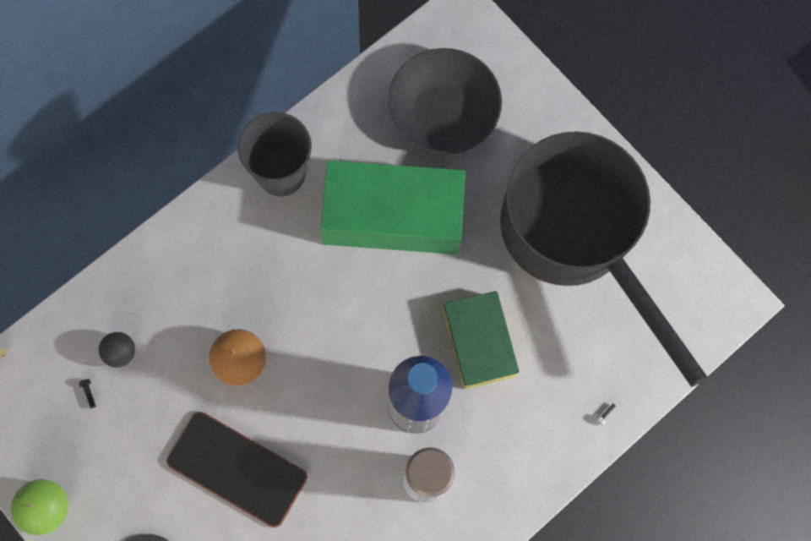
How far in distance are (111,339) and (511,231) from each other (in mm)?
488

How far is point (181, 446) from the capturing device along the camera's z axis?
129.8 cm

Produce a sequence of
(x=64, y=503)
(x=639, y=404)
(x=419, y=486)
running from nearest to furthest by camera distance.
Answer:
(x=419, y=486)
(x=64, y=503)
(x=639, y=404)

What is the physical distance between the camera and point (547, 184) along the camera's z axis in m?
1.394

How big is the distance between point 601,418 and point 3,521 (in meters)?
1.335

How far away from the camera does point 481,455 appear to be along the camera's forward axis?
1312mm

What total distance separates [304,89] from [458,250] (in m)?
0.847

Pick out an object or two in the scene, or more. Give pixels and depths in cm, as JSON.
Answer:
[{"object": "phone", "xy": [236, 469], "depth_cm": 129.3}, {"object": "pot", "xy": [585, 223], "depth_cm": 138.2}]

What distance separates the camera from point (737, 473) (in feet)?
7.175

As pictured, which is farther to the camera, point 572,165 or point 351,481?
point 572,165

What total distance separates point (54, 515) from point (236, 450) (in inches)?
8.42

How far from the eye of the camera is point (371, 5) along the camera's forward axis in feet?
7.940

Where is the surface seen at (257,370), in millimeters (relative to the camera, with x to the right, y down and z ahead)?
(-173, 117, 1286)

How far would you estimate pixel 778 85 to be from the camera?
239.6 centimetres

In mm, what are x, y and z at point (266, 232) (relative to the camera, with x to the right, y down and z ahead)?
(-173, -47, 1374)

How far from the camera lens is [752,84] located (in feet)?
7.858

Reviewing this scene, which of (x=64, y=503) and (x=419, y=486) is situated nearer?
(x=419, y=486)

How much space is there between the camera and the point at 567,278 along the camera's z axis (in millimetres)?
1325
